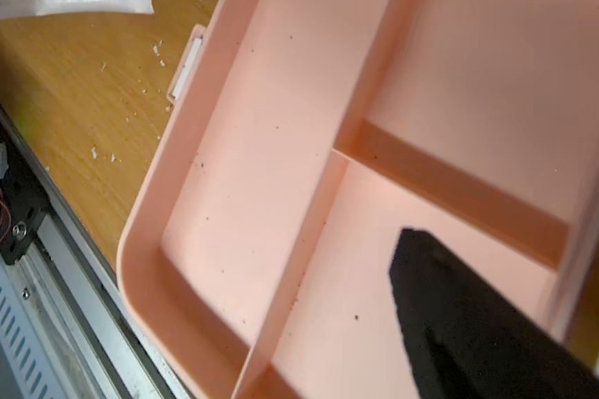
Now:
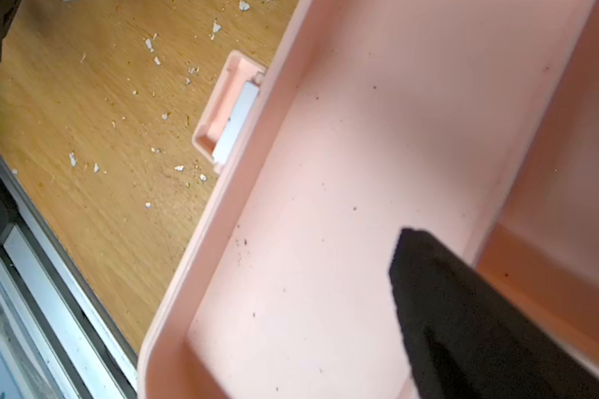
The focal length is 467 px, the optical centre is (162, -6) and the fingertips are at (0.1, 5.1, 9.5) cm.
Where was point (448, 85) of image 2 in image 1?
[332, 26]
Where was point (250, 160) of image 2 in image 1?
[199, 95]
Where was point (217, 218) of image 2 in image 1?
[175, 140]
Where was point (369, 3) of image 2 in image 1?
out of view
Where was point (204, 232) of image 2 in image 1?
[164, 148]
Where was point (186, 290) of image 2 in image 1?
[150, 200]
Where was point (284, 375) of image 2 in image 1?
[227, 259]
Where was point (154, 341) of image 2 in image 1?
[125, 243]
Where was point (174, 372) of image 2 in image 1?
[148, 272]
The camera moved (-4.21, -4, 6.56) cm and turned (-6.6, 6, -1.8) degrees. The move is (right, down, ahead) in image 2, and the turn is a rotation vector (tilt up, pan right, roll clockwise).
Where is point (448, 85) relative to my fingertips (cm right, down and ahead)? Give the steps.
Same point in image 1: (332, 26)
Lens distortion: small
With the camera's turn undone = (332, 26) rotated by (6.6, -6, 1.8) degrees = (278, -24)
Shift in x = 278 - 448 = -170 px
Pixels from centre = 278 - 162 = 116 px
Depth = (focal length * move right - pixels from centre * move ahead) / shift = (467 * (-4.21) - 116 * 6.56) / (-170) = (-1966.07 - 760.96) / (-170) = -2727.03 / (-170) = 16.0 cm
Right of the camera ~ 9.7 cm
Down from the camera ~ 2.9 cm
Offset = (right, down, depth) - fingertips = (9.7, 2.9, 16.0) - (0.1, 5.1, 9.5) = (9.6, -2.2, 6.5) cm
Is that point where the fingertips would close? no
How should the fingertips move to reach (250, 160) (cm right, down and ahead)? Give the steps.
Same point in image 1: (199, 95)
Lens distortion: small
With the camera's turn undone = (199, 95) rotated by (6.6, -6, 1.8) degrees = (147, 40)
Shift in y = 40 - 160 = -120 px
Pixels from centre = 40 - (-6) = 46 px
Depth = (focal length * move down - pixels from centre * move ahead) / shift = (467 * (-4) - 46 * 6.56) / (-120) = (-1868 - 301.76) / (-120) = -2169.76 / (-120) = 18.1 cm
Right of the camera ~ 3.4 cm
Down from the camera ~ 6.0 cm
Offset = (right, down, depth) - fingertips = (3.4, 6.0, 18.1) - (0.1, 5.1, 9.5) = (3.3, 0.9, 8.6) cm
Is that point where the fingertips would close? no
